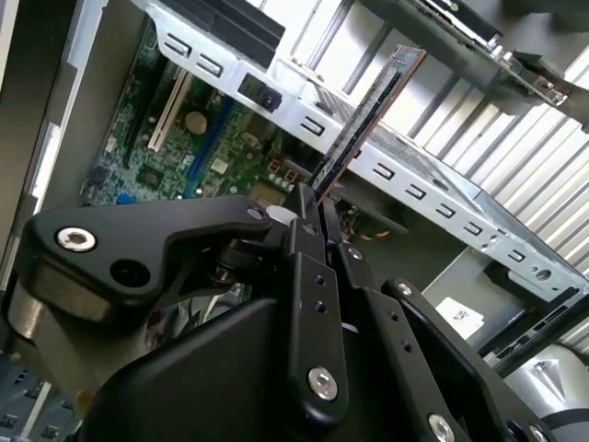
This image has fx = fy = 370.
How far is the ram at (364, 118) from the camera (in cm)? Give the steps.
Physical size: about 6.5 cm
Edges: (314, 190), (414, 47)
Apparent size = sqrt((414 - 314)^2 + (190 - 47)^2) = 174 px
Distance = focal length * physical size / apparent size = 370 * 6.5 / 174 = 13.8 cm
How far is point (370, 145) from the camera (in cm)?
18.1
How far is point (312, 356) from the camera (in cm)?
6.7
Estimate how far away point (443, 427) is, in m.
0.06
